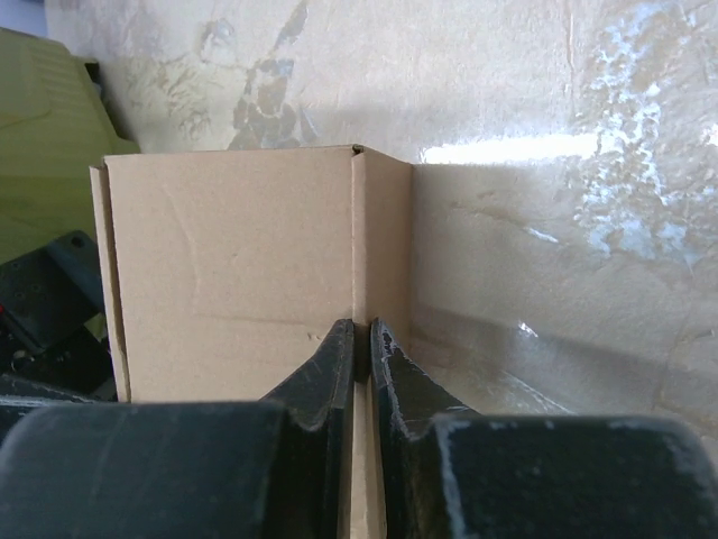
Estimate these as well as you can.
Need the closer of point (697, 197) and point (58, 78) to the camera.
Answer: Point (697, 197).
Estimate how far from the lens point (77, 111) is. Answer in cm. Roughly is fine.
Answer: Around 38 cm.
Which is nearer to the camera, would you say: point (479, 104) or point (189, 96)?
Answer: Point (479, 104).
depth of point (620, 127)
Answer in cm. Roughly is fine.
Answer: Around 13 cm.
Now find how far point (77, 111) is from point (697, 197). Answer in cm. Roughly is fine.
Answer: Around 45 cm.
